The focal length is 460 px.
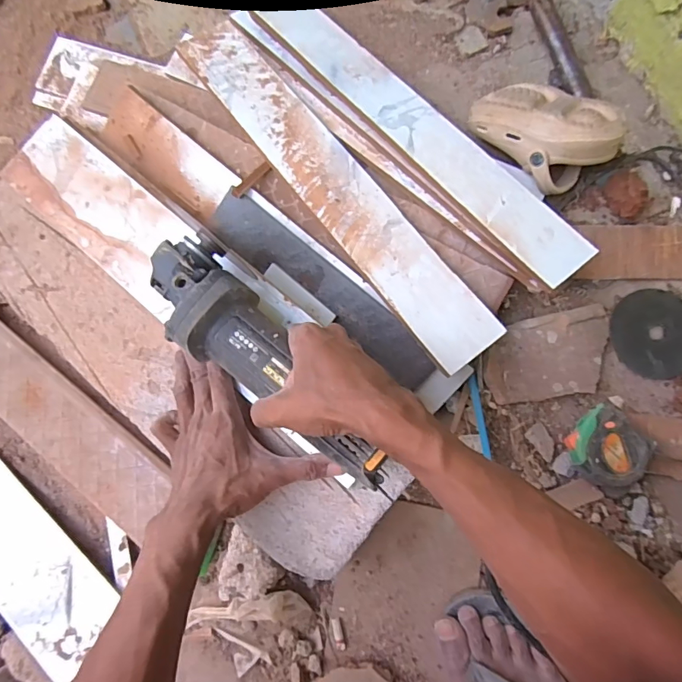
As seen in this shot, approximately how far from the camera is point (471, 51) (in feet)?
1.846

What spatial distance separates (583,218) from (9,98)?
773 mm

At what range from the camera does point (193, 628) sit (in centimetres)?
50.4

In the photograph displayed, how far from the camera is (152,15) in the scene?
62.5cm

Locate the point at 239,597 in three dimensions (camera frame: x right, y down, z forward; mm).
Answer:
(-108, 273, 485)

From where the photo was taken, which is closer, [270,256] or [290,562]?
[290,562]

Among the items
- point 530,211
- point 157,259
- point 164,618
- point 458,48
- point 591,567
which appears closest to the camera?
point 591,567

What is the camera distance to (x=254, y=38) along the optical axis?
0.558 m

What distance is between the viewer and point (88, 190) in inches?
18.74

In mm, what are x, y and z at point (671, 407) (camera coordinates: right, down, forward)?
(355, 72, 490)

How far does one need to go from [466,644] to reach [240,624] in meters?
0.238

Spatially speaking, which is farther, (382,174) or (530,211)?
(382,174)

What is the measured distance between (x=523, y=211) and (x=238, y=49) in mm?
380

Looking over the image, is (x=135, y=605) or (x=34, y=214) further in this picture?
(x=34, y=214)

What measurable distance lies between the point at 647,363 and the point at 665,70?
31.1 centimetres

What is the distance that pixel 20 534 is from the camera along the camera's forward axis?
526 mm

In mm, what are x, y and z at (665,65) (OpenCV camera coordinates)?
(341, -290, 479)

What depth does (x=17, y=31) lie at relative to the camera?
2.115 feet

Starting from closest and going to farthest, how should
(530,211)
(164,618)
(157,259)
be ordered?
(164,618) → (157,259) → (530,211)

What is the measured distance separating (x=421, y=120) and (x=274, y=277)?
0.231 metres

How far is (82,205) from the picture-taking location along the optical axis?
0.474 metres

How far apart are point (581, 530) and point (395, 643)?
304 millimetres

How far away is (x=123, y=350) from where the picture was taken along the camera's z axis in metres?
0.459
